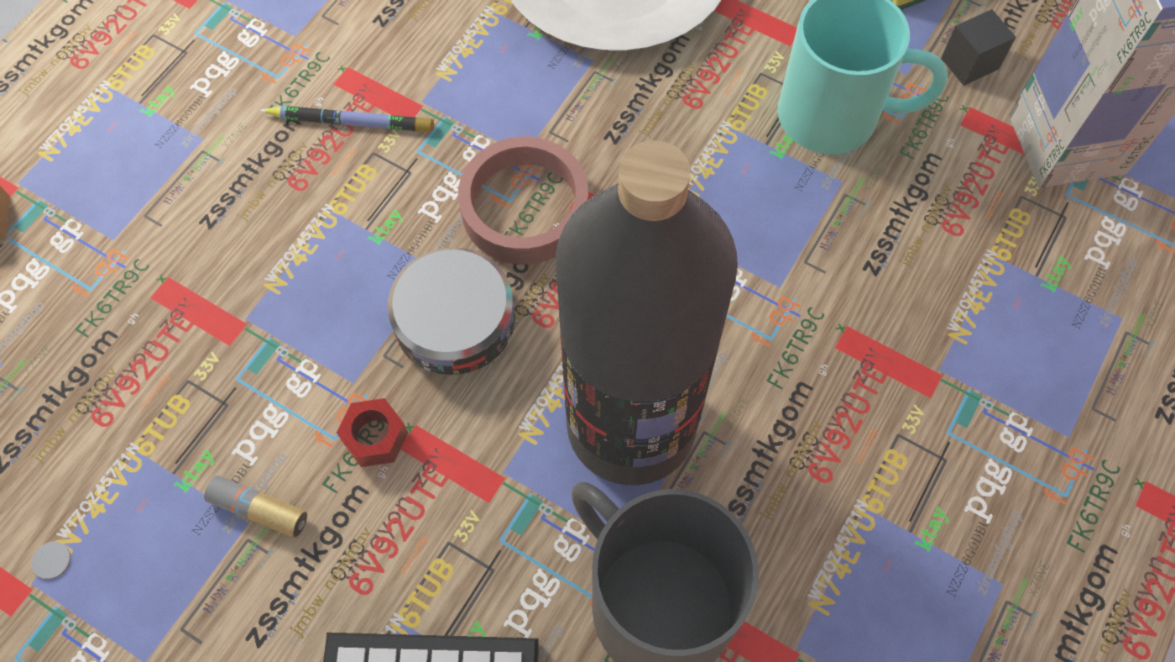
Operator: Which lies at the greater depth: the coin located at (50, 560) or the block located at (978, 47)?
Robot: the block
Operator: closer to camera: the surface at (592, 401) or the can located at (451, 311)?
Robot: the surface at (592, 401)
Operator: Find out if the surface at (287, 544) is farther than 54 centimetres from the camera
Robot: yes
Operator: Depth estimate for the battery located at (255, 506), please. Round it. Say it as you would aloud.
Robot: seventy centimetres
